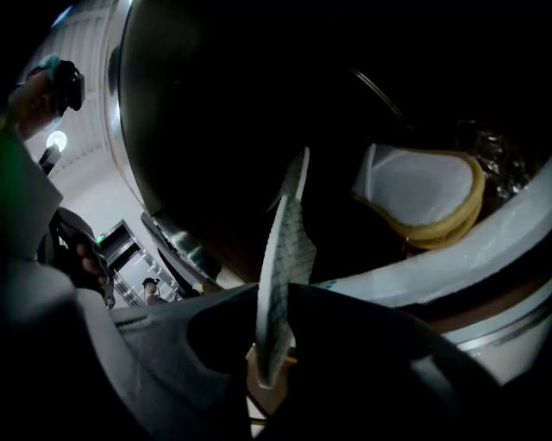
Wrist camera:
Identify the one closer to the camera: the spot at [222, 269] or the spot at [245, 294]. the spot at [245, 294]
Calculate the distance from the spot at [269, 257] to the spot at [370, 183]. approximately 5.7 inches
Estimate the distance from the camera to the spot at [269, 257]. approximately 3.6 inches
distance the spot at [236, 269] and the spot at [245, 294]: approximately 5.1 inches
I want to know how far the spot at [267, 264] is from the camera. approximately 3.5 inches
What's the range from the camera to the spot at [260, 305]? approximately 3.2 inches
